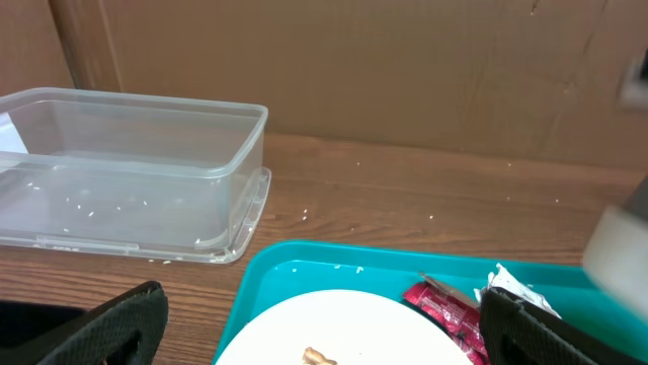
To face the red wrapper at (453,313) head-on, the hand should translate 10.8 centimeters to the right and 14.6 centimeters down.
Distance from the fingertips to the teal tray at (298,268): 24.0 centimeters.
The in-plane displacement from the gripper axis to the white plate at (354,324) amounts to 2.4 centimeters to the right and 14.4 centimeters down.
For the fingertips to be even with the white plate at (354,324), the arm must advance 11.4 centimeters.
